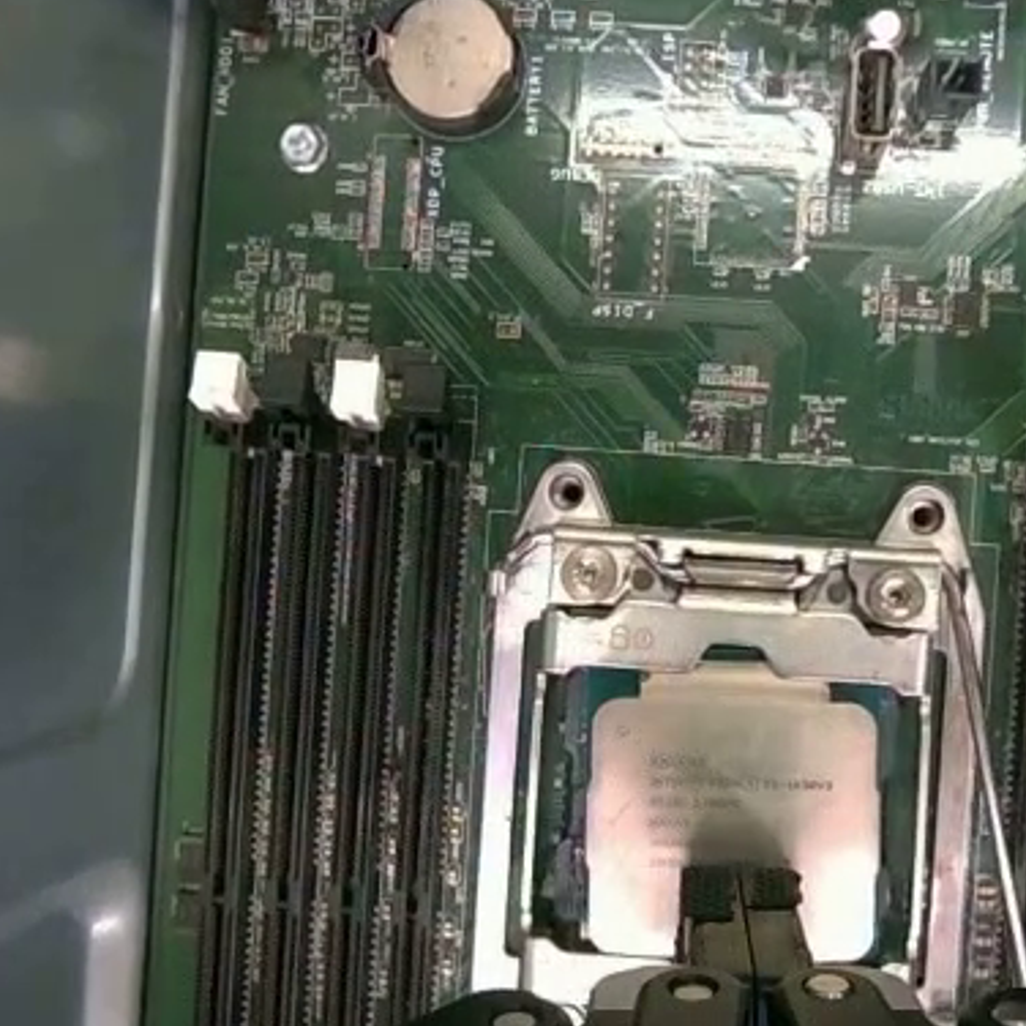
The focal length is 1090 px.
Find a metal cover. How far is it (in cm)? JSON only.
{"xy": [735, 765], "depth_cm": 16.1}
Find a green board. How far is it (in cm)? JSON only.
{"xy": [650, 279], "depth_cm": 17.0}
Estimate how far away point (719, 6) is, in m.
0.171
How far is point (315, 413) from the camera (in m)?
0.158
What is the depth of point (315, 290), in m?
0.172
